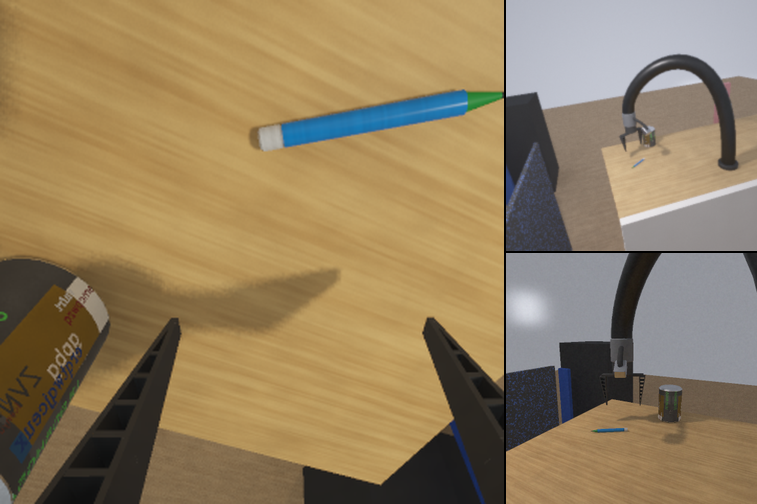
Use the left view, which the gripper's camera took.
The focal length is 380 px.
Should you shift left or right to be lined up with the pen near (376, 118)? right
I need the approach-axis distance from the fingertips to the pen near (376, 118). 4.9 centimetres
